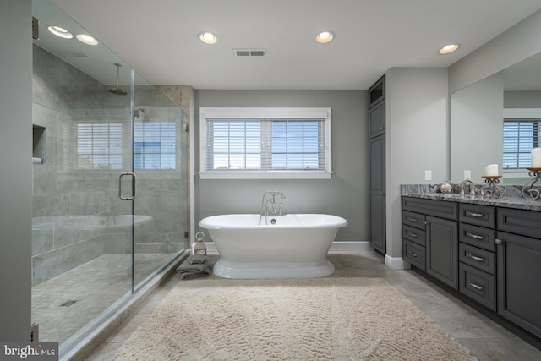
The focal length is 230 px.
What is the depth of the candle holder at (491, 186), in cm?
216.8
